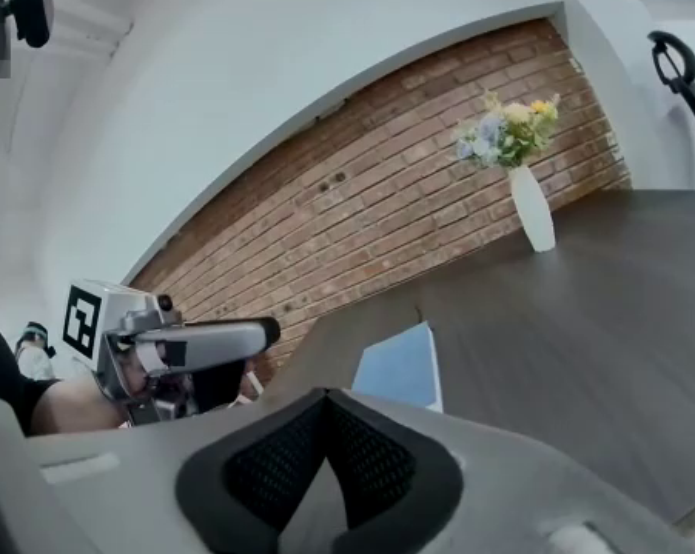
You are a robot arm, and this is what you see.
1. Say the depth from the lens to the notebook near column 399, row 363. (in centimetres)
I'd say 36.9 centimetres.
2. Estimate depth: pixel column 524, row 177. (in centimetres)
It's roughly 44.0 centimetres from the lens.
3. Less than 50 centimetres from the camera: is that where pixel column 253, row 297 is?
no
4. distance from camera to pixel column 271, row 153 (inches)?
31.6 inches.
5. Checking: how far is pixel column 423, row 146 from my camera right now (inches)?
I'd say 27.4 inches.
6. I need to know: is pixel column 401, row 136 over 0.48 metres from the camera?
yes
